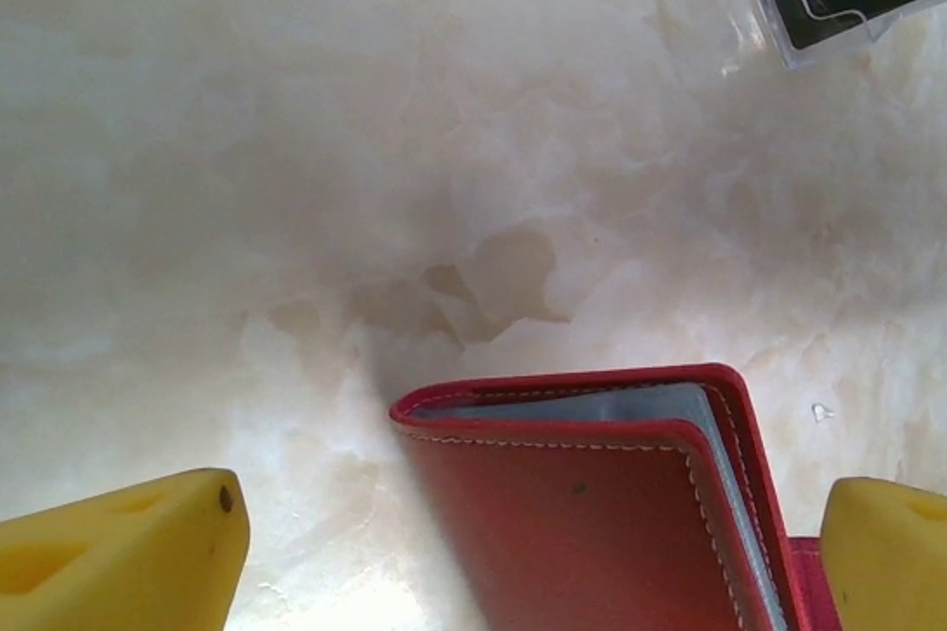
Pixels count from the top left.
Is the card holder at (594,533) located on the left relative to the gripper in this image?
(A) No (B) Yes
(A) No
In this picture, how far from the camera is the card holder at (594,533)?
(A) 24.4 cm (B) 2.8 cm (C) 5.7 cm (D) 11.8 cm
(D) 11.8 cm
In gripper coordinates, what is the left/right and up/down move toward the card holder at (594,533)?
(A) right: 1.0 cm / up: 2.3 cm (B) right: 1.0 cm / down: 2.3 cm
(B) right: 1.0 cm / down: 2.3 cm
